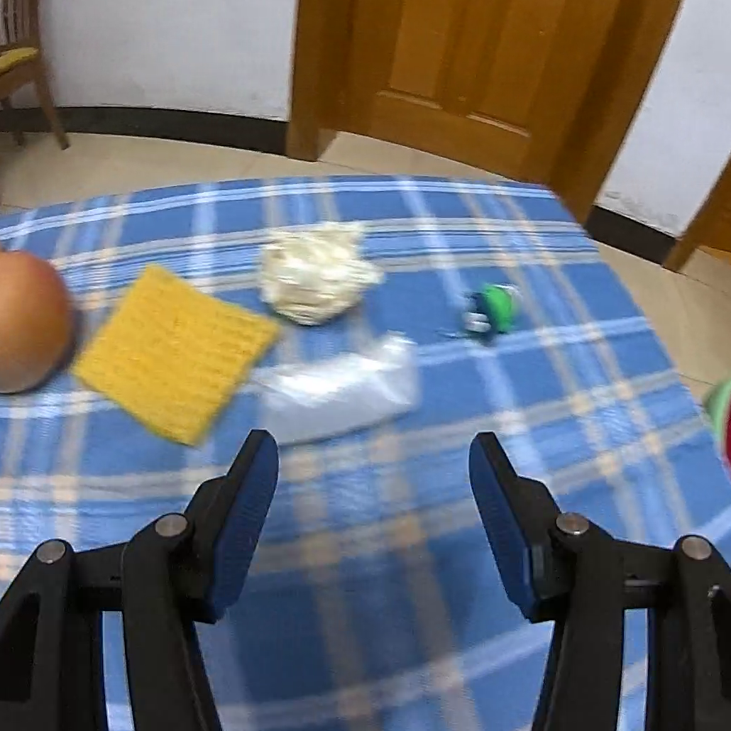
<question>Suppose the robot wants the onion dead centre in its view. Should it rotate the camera right or left?</question>
<answer>left</answer>
<question>With the camera turning leftward, would whatever is at the centre of the current view leave the shot later or earlier than the yellow cloth at (175,349)?</question>
<answer>earlier</answer>
<question>A hand sweeping in sideways from the right side of the frame would come level with which one first, the crumpled cream paper ball or the onion?</question>
<answer>the crumpled cream paper ball</answer>
<question>In an unaltered print of this photo, which half, right or left, should you tell a friend to check for the part of the yellow cloth at (175,349)?</question>
<answer>left</answer>
